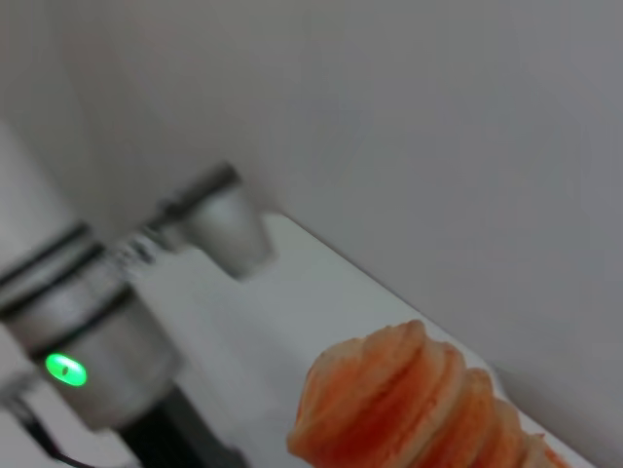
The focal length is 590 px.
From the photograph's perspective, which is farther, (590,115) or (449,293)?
(449,293)

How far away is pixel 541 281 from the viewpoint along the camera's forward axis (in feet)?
1.595

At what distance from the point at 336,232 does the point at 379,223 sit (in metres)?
0.093

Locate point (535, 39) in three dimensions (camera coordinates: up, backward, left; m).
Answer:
(0.130, -0.396, -0.145)

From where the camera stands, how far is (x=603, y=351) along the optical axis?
467 mm

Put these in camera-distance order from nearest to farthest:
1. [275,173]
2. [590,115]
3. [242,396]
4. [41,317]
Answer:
[41,317]
[590,115]
[242,396]
[275,173]

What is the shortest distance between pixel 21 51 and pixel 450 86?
3.145ft

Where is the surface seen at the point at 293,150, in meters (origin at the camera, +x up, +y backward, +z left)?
(0.102, -0.708, 0.030)

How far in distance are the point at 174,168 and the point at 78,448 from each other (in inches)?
24.50

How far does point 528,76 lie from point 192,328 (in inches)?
16.53

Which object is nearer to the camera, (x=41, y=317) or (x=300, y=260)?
(x=41, y=317)

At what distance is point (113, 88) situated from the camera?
3.676 ft

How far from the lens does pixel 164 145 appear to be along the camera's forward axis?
1041 millimetres

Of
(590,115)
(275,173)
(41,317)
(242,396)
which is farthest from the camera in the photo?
(275,173)

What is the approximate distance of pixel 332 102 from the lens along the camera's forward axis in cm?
60.4

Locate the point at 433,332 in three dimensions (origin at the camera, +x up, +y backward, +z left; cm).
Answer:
(-10.2, -61.9, -12.1)

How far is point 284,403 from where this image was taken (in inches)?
21.47

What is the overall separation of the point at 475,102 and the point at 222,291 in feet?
1.223

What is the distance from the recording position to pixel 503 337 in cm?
55.4

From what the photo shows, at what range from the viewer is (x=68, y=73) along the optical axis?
1.192 m

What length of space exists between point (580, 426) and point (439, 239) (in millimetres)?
204

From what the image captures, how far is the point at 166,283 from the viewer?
2.337 ft

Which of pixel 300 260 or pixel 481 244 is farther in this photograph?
pixel 300 260
